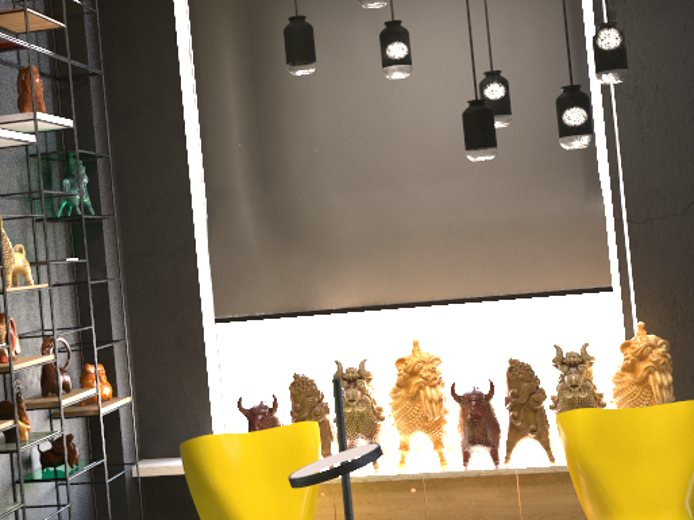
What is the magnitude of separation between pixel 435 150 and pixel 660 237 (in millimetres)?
1259

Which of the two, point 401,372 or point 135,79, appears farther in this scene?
point 135,79

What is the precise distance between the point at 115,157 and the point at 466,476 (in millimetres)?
2668

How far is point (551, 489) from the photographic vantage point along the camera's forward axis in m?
5.88

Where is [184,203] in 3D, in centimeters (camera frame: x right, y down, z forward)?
(-92, -32, 673)

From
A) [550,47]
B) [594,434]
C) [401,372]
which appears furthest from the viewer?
[550,47]

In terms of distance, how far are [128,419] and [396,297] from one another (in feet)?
5.38

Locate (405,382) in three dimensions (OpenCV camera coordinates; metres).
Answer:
(0.28, 0.60, 5.90)

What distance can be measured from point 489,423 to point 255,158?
6.51ft

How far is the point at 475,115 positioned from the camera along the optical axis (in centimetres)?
460

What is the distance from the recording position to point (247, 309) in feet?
22.0

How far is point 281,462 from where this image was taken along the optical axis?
17.8 ft

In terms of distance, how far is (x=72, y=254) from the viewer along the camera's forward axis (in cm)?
649

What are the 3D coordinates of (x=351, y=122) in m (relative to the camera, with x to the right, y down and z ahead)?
(0.02, -0.76, 6.58)

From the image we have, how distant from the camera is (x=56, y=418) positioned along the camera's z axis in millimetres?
6019

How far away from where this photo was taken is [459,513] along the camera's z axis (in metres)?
5.94

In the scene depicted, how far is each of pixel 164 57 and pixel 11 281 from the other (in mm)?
1732

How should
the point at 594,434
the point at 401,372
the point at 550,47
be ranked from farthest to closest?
the point at 550,47 → the point at 401,372 → the point at 594,434

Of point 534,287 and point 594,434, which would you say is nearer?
point 594,434

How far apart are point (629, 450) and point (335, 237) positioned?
2.12m

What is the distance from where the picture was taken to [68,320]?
636cm

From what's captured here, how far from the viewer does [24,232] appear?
19.3ft

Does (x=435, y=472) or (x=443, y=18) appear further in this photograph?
(x=443, y=18)
